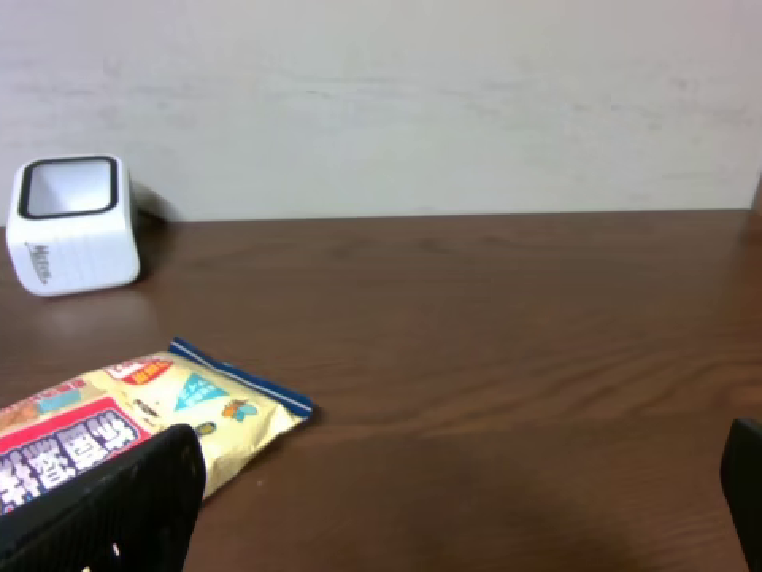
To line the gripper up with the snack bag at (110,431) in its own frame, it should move 176mm left and 105mm down.
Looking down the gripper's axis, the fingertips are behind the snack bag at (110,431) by 132mm.
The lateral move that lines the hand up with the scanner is 308mm left.
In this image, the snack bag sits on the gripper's left.
